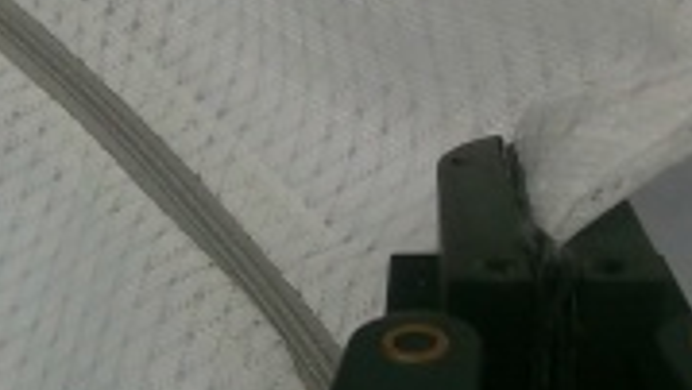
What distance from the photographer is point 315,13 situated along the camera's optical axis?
0.17 m

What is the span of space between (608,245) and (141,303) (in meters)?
0.10

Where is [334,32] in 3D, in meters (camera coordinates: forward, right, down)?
(0.164, -0.002, -0.032)

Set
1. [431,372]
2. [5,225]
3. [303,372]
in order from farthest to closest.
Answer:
[5,225]
[303,372]
[431,372]

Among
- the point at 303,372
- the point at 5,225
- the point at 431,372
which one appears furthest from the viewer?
the point at 5,225

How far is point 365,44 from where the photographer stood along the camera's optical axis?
0.16 meters

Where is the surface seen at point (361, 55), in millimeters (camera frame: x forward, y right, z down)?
(160, 3, -27)

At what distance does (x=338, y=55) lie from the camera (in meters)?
0.16

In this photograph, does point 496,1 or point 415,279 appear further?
point 496,1

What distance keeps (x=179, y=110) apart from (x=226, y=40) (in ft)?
0.06

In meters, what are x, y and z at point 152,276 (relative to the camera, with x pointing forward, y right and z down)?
(0.156, -0.034, 0.014)

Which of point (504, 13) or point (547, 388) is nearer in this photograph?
point (547, 388)

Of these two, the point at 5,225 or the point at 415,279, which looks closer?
the point at 415,279

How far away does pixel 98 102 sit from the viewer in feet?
0.59

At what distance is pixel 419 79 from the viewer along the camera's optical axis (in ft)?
0.49

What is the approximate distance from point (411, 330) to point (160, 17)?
127mm

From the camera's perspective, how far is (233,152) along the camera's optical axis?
0.16 meters

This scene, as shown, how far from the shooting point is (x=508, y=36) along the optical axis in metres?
0.14

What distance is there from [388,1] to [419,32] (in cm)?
1.1

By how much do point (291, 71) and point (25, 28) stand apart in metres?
0.07

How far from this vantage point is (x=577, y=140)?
10.7 cm

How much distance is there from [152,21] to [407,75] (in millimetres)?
62

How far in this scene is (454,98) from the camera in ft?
0.47
